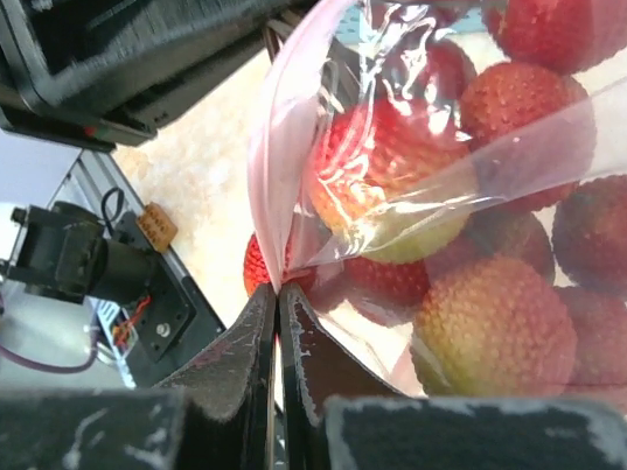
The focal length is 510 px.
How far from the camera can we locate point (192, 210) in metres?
0.544

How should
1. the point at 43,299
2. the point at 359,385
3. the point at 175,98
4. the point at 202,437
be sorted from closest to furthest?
the point at 202,437
the point at 359,385
the point at 175,98
the point at 43,299

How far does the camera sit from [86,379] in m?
0.568

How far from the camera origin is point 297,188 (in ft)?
0.441

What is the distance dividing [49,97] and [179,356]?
0.395 m

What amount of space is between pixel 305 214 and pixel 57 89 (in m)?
0.070

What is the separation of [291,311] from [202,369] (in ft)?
0.116

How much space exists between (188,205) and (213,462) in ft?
1.717

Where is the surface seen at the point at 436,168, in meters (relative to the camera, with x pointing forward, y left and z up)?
(0.132, -0.032, 0.017)

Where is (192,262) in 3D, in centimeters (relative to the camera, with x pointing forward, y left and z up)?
(51.8, 12.6, -2.9)

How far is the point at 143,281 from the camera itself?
525mm

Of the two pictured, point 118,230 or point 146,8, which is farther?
point 118,230

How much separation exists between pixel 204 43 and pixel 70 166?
0.719 meters

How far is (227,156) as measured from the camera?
0.534m

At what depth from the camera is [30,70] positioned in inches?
4.72

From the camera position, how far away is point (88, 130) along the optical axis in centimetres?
15.1

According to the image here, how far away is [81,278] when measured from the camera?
0.458 metres

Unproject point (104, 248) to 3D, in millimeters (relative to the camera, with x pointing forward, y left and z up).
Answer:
(494, 208, -14)

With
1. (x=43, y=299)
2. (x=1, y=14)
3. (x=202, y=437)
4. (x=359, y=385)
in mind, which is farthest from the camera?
(x=43, y=299)

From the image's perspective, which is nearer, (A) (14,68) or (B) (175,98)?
(A) (14,68)

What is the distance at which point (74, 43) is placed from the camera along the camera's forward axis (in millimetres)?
128

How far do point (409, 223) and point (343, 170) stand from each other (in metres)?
0.022

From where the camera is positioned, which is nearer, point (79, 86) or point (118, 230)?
point (79, 86)
